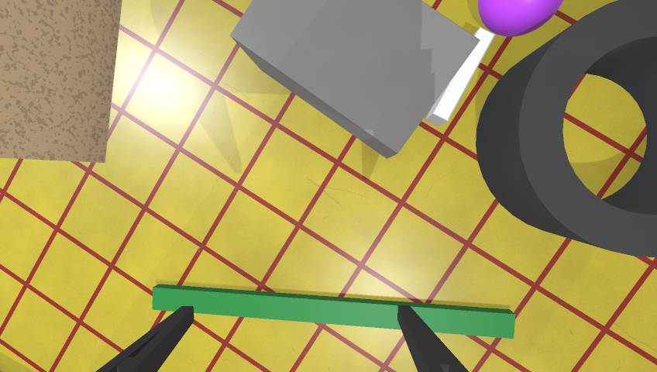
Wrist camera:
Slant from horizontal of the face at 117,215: 0°
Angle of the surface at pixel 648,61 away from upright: 0°
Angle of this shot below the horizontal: 85°
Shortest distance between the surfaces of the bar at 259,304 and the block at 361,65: 88 mm
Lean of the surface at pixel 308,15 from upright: 90°
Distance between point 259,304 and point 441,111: 157 mm
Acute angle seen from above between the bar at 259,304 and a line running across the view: 2°
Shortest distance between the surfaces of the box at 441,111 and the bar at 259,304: 109 mm
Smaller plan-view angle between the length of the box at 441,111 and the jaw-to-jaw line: 62°
